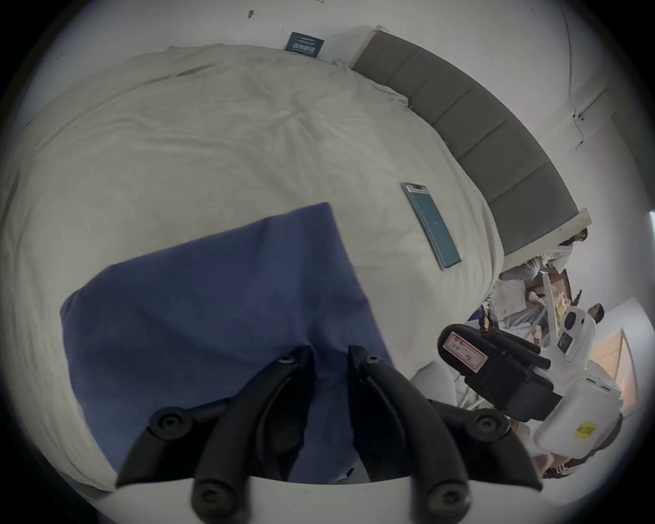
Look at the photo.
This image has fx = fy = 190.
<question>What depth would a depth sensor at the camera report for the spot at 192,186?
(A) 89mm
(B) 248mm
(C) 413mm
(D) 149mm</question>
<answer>D</answer>
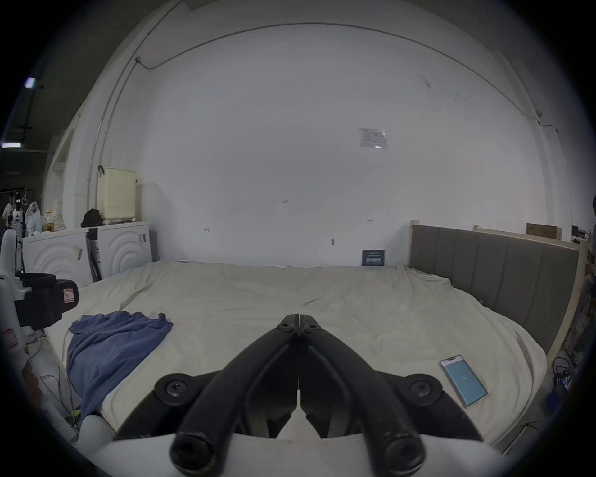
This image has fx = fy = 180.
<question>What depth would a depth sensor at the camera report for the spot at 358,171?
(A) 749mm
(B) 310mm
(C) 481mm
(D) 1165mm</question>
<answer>D</answer>
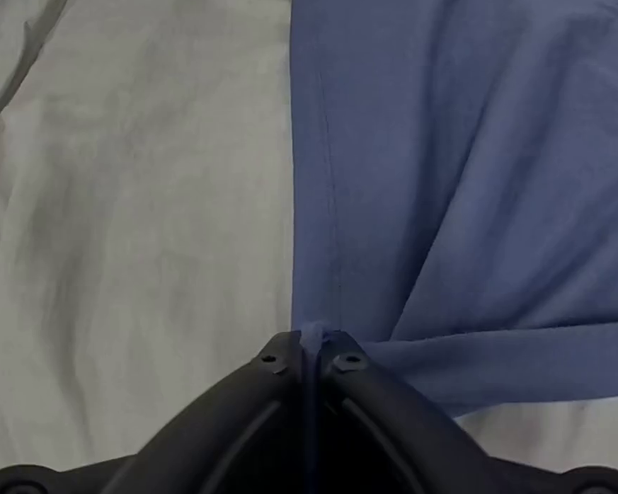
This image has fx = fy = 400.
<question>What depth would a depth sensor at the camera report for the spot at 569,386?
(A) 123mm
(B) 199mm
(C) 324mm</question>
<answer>A</answer>
